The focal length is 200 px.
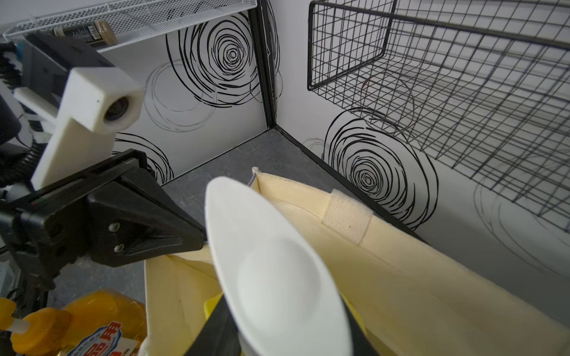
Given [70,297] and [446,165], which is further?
[70,297]

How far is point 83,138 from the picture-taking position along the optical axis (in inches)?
5.00

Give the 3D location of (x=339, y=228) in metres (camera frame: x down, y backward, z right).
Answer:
(0.046, -0.190, 0.058)

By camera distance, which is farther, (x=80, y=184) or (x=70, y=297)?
(x=70, y=297)

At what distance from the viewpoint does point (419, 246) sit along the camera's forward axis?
15.5 centimetres

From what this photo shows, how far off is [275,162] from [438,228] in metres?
0.427

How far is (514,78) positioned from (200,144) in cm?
71.1

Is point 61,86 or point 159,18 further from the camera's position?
point 159,18

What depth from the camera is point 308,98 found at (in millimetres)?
592

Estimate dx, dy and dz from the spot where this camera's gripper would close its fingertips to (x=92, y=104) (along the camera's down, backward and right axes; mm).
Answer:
(-87, -12, -101)

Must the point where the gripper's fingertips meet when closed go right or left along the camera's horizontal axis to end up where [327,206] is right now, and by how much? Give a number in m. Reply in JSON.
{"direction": "right", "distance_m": 0.046}

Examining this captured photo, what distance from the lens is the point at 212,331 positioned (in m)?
0.064

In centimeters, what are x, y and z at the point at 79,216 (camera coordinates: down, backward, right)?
(2.4, -13.3, -13.3)

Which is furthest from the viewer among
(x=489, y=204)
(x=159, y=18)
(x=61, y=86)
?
(x=159, y=18)

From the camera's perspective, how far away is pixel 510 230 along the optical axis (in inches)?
12.25

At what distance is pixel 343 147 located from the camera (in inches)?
21.60

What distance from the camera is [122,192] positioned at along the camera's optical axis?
0.145 meters

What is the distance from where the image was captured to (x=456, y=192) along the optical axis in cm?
35.6

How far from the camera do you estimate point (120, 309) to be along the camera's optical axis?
245 millimetres

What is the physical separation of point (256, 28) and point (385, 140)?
46.9cm

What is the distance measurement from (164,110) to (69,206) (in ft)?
1.745

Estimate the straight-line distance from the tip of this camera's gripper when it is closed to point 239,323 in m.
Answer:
0.029

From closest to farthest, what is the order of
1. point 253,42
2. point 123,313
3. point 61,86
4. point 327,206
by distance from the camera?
point 61,86 < point 327,206 < point 123,313 < point 253,42

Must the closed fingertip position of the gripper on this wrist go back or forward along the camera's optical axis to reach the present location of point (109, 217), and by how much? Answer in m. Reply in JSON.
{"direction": "forward", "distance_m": 0.043}

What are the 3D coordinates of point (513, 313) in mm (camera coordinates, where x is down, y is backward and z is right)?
(80, -126, 148)

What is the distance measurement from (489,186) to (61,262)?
512mm

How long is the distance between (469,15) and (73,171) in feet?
1.345
